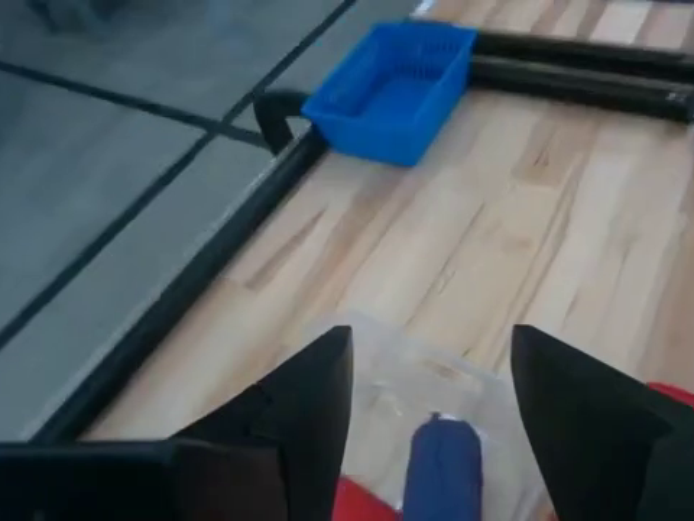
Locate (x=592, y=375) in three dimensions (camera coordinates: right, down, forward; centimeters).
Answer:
(4.1, 1.9, 7.4)

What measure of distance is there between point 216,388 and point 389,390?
13.0 cm

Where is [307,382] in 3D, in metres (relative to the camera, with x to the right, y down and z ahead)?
(-0.006, 0.019, 0.075)

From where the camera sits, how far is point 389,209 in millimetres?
410

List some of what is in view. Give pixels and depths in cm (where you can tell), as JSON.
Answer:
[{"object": "dark blue cylinder", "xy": [443, 463], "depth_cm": 22.3}, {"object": "clear plastic tray", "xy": [407, 368]}]

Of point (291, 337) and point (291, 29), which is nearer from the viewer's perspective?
point (291, 337)

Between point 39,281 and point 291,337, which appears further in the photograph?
point 39,281

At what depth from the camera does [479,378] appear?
0.30 m

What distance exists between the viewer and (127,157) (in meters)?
2.11

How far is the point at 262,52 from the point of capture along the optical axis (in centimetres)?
237.7

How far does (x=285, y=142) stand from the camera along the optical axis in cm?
52.0

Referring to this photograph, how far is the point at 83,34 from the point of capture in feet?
10.22

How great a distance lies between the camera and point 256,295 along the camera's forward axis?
393 mm

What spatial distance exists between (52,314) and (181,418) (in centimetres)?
155.4

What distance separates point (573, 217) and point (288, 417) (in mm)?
344

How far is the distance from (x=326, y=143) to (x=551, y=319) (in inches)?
11.17

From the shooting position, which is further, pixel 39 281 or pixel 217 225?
pixel 39 281

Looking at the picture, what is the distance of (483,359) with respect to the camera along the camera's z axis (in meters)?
0.30
